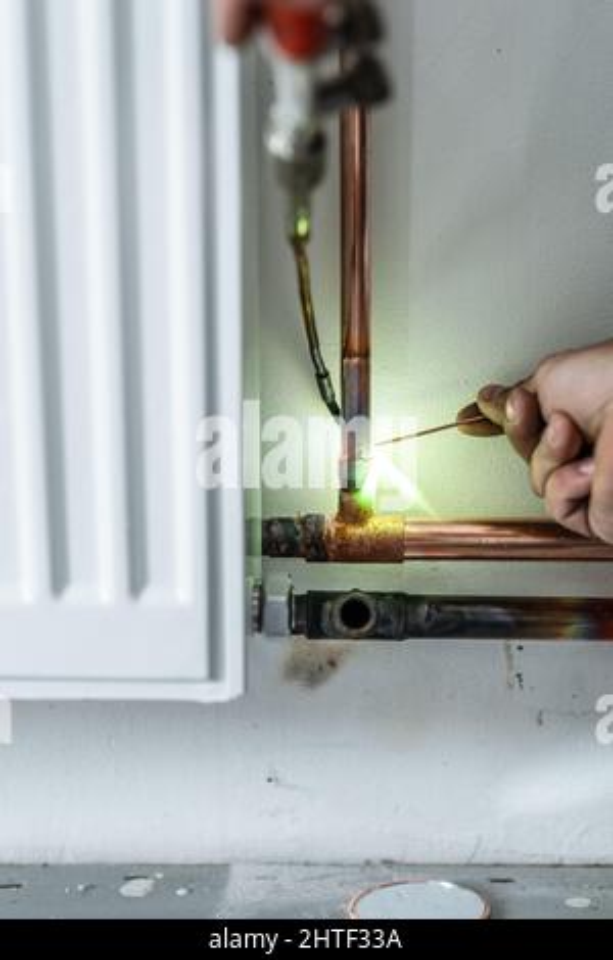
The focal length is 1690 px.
- How far should the jaws open to grab the vertical copper pipe at (354, 297) in mm?
- 16 mm
- camera to the vertical copper pipe at (354, 297) distance pls
[mm]
- 919 mm or so.
